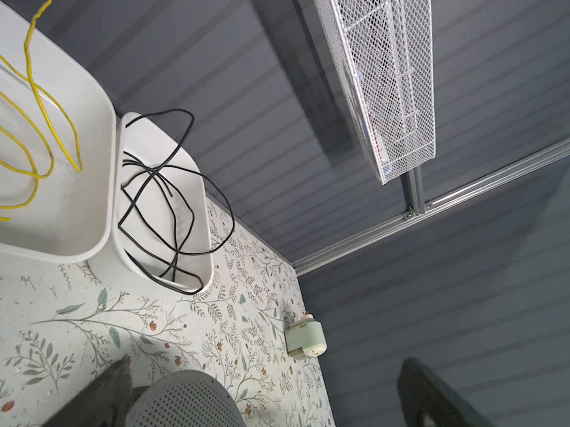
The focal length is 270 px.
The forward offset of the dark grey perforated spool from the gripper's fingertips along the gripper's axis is 87mm.
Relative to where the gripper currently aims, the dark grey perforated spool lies 73mm left and 184mm down.
